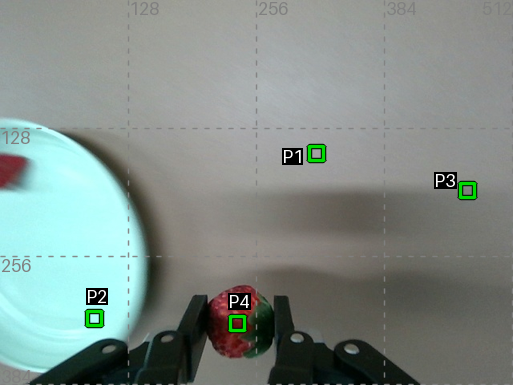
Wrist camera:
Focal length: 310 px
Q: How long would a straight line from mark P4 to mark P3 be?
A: 162 mm
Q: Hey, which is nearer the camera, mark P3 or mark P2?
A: mark P3
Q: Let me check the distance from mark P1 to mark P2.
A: 220 mm
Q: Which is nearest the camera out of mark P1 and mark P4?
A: mark P4
